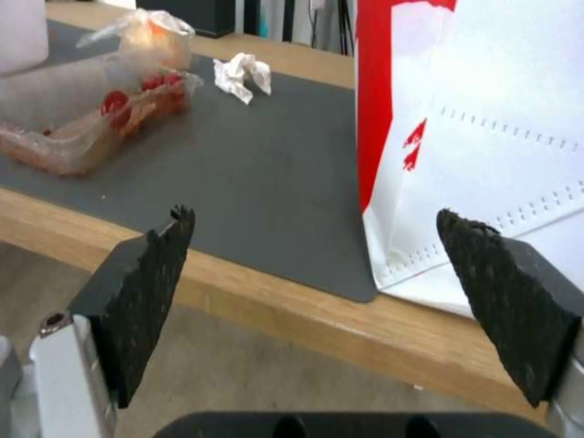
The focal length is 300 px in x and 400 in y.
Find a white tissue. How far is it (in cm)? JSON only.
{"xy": [232, 72], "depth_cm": 40.4}
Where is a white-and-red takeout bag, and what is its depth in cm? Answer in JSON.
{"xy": [471, 84], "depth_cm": 15.1}
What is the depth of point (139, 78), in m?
0.394
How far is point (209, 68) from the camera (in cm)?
50.0
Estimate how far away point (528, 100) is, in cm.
14.4
